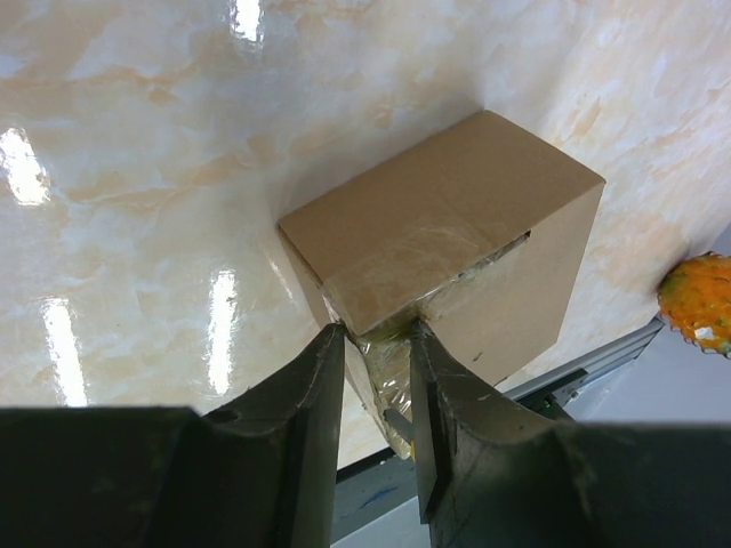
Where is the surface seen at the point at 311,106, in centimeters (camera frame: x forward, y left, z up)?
(14.3, 1.9, 5.4)

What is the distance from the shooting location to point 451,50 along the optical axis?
15.9 centimetres

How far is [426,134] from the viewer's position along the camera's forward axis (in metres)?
0.178

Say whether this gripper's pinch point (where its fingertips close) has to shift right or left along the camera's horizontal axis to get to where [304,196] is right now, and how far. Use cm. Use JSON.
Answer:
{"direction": "left", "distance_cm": 2.6}

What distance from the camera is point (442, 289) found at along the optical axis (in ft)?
0.456

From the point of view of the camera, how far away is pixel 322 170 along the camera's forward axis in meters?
0.161

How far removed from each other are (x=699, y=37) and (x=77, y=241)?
314 millimetres

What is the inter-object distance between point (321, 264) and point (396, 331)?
0.034 meters

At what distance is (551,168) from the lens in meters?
0.157

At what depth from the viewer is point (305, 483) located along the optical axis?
73mm

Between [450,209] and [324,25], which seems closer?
[324,25]

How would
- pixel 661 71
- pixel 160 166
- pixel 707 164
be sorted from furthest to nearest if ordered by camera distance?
1. pixel 707 164
2. pixel 661 71
3. pixel 160 166

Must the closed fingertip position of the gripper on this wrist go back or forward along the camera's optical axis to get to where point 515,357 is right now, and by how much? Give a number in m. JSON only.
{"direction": "forward", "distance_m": 0.062}

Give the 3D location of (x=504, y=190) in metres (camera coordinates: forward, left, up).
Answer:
(0.154, -0.046, 0.029)

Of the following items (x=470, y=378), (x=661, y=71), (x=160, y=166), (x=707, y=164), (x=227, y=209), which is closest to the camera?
(x=470, y=378)

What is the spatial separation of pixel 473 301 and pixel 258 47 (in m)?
0.104

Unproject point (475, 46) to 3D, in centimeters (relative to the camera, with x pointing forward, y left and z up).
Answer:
(16.4, -3.9, 8.5)

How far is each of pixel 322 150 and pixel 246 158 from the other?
27 millimetres

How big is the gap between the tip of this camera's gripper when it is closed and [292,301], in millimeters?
59

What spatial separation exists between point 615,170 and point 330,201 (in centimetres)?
21.5

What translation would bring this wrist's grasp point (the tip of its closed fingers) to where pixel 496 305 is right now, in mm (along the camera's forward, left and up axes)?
(16, -45, 8)

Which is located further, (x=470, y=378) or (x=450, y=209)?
(x=450, y=209)

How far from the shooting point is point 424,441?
0.094 m

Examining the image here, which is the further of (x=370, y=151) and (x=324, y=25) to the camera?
(x=370, y=151)

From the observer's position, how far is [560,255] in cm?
16.8

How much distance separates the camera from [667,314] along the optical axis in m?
0.523

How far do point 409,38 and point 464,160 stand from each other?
0.046 metres
